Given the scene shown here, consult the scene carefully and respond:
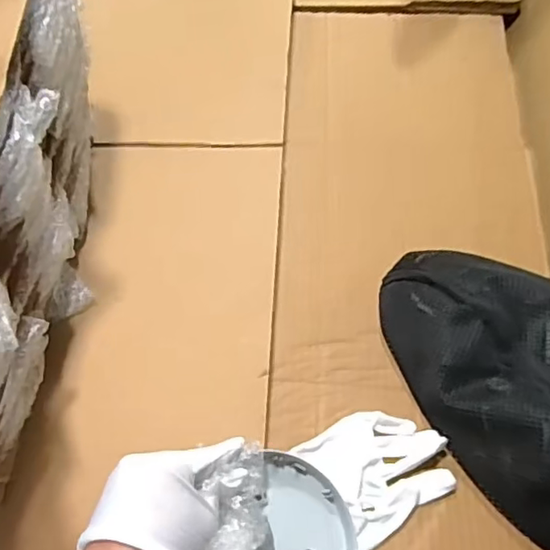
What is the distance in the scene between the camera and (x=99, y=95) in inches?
24.95

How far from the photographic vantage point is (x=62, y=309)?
49.8 centimetres

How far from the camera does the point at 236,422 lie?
46.6 centimetres

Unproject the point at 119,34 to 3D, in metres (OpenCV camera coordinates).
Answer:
(-0.184, -0.265, 0.682)

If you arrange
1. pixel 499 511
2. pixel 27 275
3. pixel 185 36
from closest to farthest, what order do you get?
1. pixel 27 275
2. pixel 499 511
3. pixel 185 36

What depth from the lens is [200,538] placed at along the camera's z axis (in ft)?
1.17

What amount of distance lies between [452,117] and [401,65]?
0.09 m

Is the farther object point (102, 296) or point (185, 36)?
point (185, 36)

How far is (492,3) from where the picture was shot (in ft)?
2.58

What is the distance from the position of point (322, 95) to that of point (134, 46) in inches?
8.49

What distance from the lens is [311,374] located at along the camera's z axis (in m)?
0.51

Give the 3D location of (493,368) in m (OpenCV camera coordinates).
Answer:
(0.164, 0.079, 0.483)

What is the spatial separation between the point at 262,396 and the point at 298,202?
0.22m

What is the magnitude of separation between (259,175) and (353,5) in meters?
0.30

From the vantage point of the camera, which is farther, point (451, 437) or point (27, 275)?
point (451, 437)

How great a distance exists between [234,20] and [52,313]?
1.338ft

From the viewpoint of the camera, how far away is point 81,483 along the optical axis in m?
0.43

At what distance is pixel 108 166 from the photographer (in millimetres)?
592

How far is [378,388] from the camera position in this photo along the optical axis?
0.52 m

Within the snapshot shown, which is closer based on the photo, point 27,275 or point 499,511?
point 27,275

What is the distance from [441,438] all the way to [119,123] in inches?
17.31

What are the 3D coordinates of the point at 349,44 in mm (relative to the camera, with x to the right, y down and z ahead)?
(73, -252, 733)

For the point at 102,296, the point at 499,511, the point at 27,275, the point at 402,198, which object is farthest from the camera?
the point at 402,198
